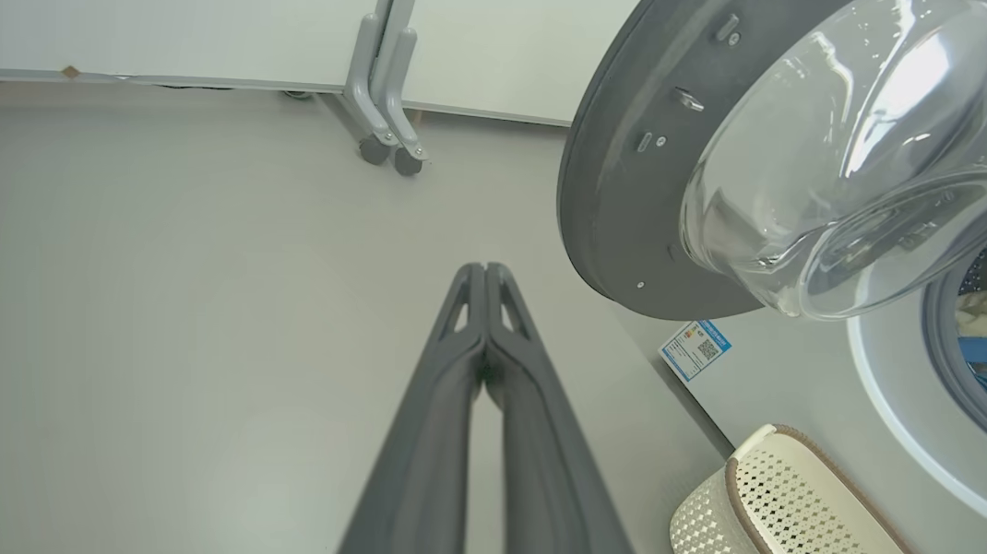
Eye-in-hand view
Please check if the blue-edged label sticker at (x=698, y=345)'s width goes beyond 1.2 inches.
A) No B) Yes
B) Yes

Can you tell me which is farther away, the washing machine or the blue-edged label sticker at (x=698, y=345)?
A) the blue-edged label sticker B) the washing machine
A) the blue-edged label sticker

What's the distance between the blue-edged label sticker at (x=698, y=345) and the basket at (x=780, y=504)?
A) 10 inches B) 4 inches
A) 10 inches

